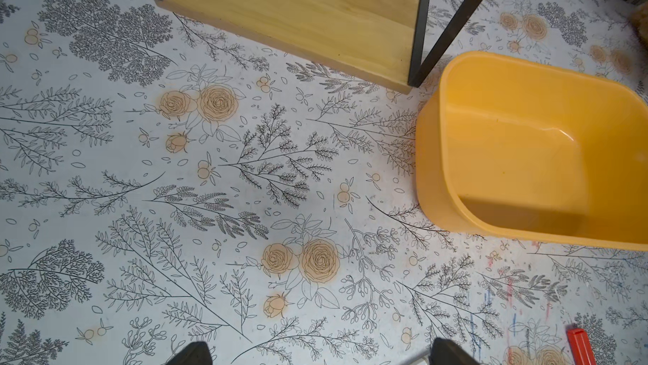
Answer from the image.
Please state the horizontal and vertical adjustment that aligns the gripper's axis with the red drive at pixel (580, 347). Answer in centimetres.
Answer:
right by 27.5 cm, down by 13.9 cm
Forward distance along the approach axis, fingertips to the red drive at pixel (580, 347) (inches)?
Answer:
~3.9 in
